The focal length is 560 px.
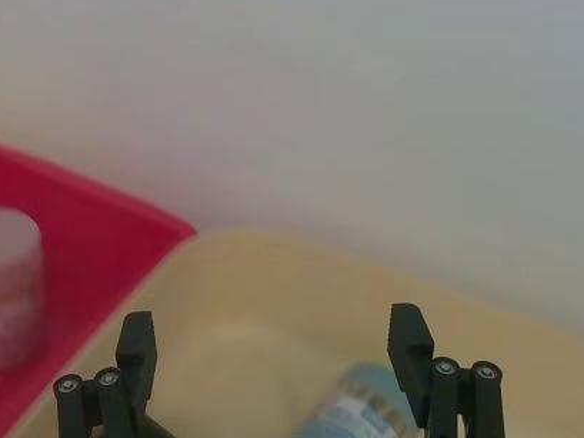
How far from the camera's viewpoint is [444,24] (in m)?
0.290

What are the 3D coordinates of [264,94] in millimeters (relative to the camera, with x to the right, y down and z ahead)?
(-17, -76, 339)

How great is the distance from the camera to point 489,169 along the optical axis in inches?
12.67

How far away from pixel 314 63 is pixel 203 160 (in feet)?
0.358

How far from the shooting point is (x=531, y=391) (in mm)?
304

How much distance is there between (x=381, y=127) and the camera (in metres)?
0.325

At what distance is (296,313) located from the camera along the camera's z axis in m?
0.334

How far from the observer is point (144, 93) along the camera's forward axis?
1.212 feet

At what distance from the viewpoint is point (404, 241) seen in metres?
0.361

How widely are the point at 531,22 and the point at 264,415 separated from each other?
24.2 centimetres

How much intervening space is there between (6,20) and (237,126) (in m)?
0.188

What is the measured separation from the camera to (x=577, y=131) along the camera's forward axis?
0.987 feet

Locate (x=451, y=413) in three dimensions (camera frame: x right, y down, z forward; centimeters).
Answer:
(3.9, 4.8, 14.3)

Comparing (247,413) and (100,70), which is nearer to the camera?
(247,413)

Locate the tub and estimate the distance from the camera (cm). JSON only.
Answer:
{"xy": [219, 300], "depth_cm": 33.2}

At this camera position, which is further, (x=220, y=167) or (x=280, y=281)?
(x=220, y=167)

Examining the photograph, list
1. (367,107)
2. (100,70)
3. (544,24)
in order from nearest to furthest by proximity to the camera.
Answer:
(544,24) < (367,107) < (100,70)

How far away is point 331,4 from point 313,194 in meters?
0.121

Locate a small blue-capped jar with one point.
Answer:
(367, 404)
